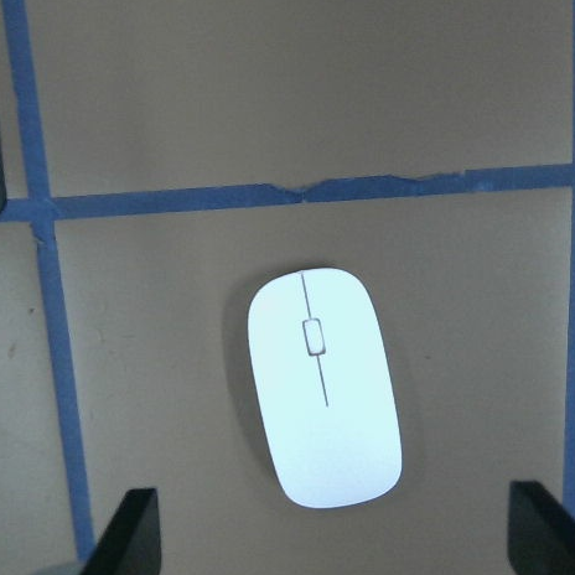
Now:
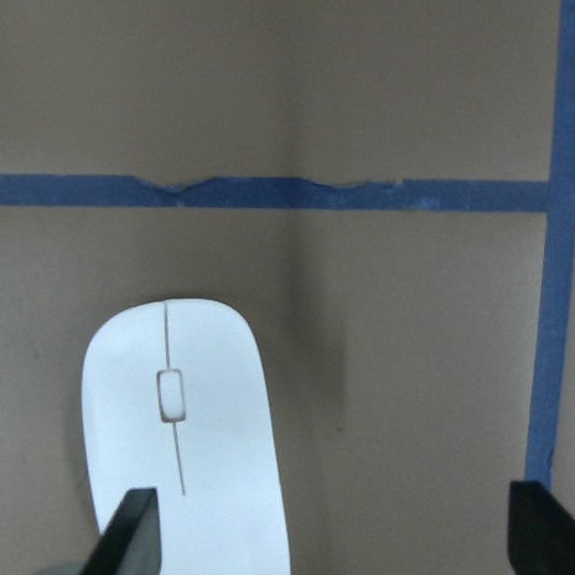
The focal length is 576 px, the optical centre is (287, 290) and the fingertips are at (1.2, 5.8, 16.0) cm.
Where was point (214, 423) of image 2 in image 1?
[345, 354]
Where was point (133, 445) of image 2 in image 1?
[289, 373]
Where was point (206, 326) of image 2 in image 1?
[333, 287]
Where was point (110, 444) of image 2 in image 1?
[273, 373]
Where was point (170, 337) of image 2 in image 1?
[308, 296]
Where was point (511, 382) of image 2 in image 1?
[552, 313]
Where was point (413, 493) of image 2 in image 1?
[483, 401]
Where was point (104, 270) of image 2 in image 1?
[253, 252]
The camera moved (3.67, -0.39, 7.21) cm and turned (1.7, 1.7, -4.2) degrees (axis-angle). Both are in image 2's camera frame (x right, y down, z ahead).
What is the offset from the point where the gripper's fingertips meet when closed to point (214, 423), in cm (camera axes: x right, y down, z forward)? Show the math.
In image 1: (345, 354)
Lens distortion: small
With the camera's turn undone = (345, 354) rotated by (-1.7, -1.7, 4.2) degrees = (323, 375)
Parallax in x = 323 - 214 = 109 px
Pixels from centre = 323 - 287 = 36 px
Depth = (focal length × move right - pixels from centre × move ahead) / parallax = (576 × 3.67 - 36 × 7.21) / 109 = (2113.92 - 259.56) / 109 = 1854.36 / 109 = 17.0 cm
Right of the camera = (x - centre x) × depth / focal length = (214 - 287) × 17.0 / 576 = -2.2 cm
Down from the camera = (y - centre y) × depth / focal length = (423 - 290) × 17.0 / 576 = 3.9 cm
From the fingertips = (right, down, depth) - fingertips = (-2.2, 3.9, 17.0) - (1.2, 5.8, 16.0) = (-3.4, -1.9, 1.0) cm
If I closed now, would that point be between the fingertips? maybe
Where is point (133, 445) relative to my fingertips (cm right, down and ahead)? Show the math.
In image 1: (289, 373)
Lens distortion: small
With the camera's turn undone = (289, 373) rotated by (-1.7, -1.7, 4.2) degrees = (265, 390)
Parallax in x = 265 - 133 = 132 px
Pixels from centre = 265 - 287 = -22 px
Depth = (focal length × move right - pixels from centre × move ahead) / parallax = (576 × 3.67 - (-22) × 7.21) / 132 = (2113.92 - (-158.62)) / 132 = 2272.54 / 132 = 17.2 cm
Right of the camera = (x - centre x) × depth / focal length = (133 - 287) × 17.2 / 576 = -4.6 cm
Down from the camera = (y - centre y) × depth / focal length = (445 - 290) × 17.2 / 576 = 4.6 cm
From the fingertips = (right, down, depth) - fingertips = (-4.6, 4.6, 17.2) - (1.2, 5.8, 16.0) = (-5.8, -1.2, 1.2) cm
If I closed now, would that point be between the fingertips? no
